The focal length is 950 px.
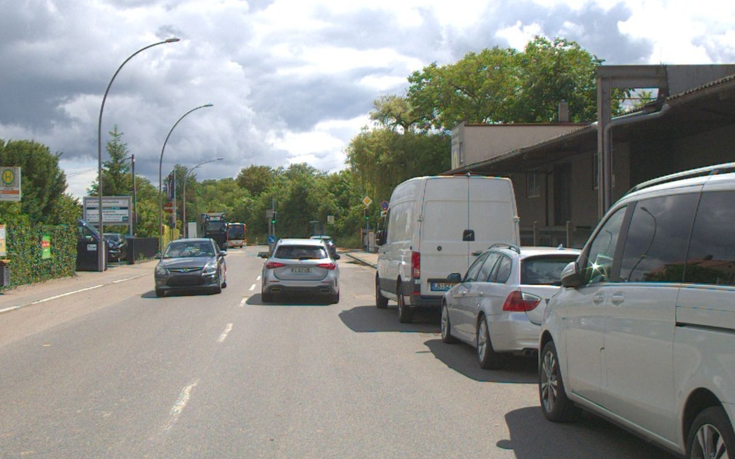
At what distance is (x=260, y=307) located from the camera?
65.5ft

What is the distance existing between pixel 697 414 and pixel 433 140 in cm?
7290

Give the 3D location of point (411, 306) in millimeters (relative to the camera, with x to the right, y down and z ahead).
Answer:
(790, 1325, 17169)

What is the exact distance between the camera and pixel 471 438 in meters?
7.32

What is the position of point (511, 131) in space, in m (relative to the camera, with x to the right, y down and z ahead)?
(9.44, -6.13, 63.42)

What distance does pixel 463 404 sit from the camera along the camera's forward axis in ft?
29.3

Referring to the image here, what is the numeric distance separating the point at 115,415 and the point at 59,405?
0.79 metres

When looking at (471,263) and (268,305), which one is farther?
(268,305)

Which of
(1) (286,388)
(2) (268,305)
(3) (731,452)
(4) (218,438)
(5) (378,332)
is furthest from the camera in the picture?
(2) (268,305)

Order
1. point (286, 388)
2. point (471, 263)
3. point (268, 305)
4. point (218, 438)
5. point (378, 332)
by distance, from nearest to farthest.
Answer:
point (218, 438) < point (286, 388) < point (378, 332) < point (471, 263) < point (268, 305)

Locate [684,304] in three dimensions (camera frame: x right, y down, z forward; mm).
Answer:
(1807, 408, 5560)

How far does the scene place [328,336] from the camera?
1450 centimetres

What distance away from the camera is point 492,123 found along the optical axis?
208ft

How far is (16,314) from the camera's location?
1977 centimetres

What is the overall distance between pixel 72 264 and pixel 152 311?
1843 centimetres

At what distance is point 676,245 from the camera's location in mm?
5866

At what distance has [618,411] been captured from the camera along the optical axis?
6.74 metres

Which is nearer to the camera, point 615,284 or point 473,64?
point 615,284

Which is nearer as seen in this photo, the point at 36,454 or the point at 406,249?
the point at 36,454

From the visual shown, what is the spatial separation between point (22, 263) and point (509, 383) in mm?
22563

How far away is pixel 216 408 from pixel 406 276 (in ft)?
29.5

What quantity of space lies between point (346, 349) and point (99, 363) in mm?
3376

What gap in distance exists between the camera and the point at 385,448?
6.98 m
